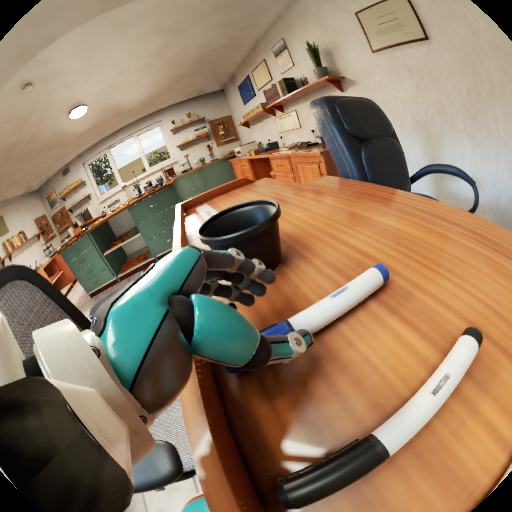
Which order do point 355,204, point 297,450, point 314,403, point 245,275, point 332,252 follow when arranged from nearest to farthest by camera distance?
point 297,450 < point 314,403 < point 245,275 < point 332,252 < point 355,204

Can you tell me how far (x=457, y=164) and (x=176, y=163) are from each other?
4818mm

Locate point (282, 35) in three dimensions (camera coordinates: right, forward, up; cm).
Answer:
(31.2, 132.2, 259.8)

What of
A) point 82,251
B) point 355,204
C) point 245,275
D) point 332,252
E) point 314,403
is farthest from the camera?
point 82,251

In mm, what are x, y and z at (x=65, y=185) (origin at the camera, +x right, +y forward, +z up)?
(-4606, 3093, 1705)

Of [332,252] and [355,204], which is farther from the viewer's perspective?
[355,204]

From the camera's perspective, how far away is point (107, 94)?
159.7 centimetres

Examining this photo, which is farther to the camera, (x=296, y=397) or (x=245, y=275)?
(x=245, y=275)

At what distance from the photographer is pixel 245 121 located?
10.214 feet

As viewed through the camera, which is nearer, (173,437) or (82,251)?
(173,437)

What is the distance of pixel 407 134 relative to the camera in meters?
1.032

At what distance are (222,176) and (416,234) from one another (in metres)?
4.283

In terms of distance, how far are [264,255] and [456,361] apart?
170mm

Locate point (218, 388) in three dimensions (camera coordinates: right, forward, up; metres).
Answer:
(-0.025, 0.111, -0.087)

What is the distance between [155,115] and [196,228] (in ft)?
15.774

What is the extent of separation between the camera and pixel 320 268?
7.15 inches

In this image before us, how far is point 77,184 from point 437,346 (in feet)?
17.778

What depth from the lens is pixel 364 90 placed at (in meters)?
1.118

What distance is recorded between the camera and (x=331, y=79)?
121.4cm

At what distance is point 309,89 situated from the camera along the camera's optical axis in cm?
154.9

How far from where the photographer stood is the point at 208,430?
0.218 ft

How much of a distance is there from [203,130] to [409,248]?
15.560 ft

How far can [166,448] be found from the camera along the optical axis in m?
0.165
